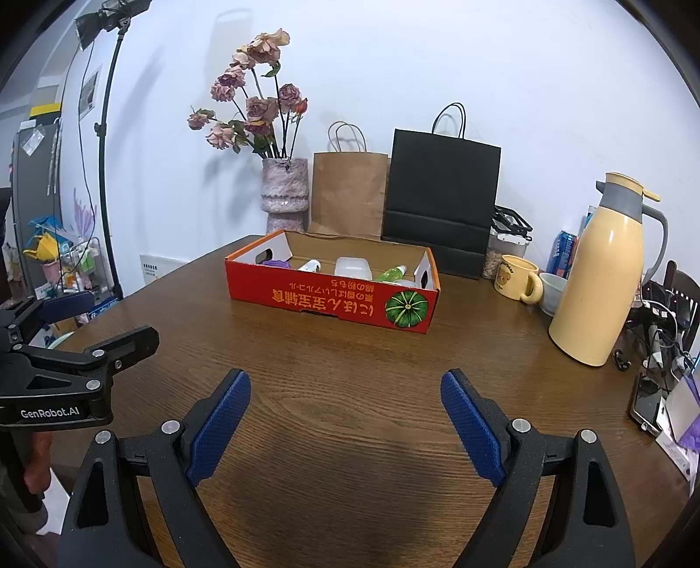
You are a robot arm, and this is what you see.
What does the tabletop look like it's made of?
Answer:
It looks like dark brown wood with visible grain.
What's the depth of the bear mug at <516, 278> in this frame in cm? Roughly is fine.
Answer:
49
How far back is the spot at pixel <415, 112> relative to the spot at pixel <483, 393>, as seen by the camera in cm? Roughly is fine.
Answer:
30
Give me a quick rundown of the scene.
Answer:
A brown table against a white wall holds an open red box with a few small items inside, with a vase of pinkish flowers and two paper bags behind it. On the right are a yellow mug, a pale bowl, a blue can and a tall yellow jug, plus a clutter of cables and a phone. Black gripper jaws with blue pads are in the foreground, and another gripper arm comes in from the left.
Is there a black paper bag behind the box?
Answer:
Yes, a black one with handles.
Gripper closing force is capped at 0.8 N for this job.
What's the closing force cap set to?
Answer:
The closing force cap is 0.8 N.
